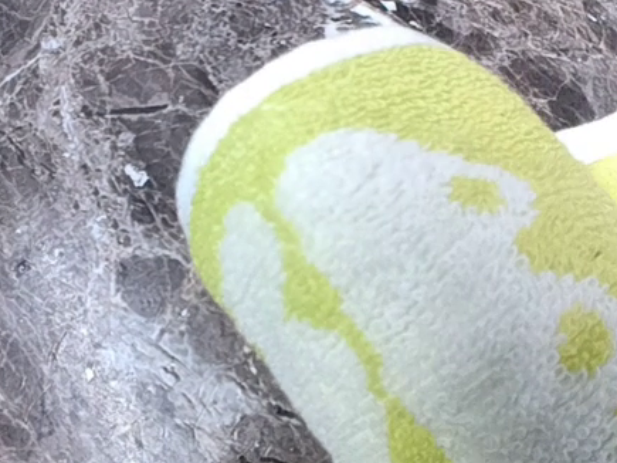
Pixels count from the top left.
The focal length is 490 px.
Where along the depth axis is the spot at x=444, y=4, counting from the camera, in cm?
Approximately 13.5 centimeters.
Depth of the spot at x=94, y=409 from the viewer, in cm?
The spot at x=94, y=409 sits about 10.0 centimeters away.
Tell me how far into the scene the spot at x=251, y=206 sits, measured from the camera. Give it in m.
The spot at x=251, y=206 sits about 0.065 meters away.
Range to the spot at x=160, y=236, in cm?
11.4 centimeters or so.
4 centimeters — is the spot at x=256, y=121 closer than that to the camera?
nope
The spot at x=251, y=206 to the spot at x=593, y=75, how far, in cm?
The distance is about 12.3 centimeters.
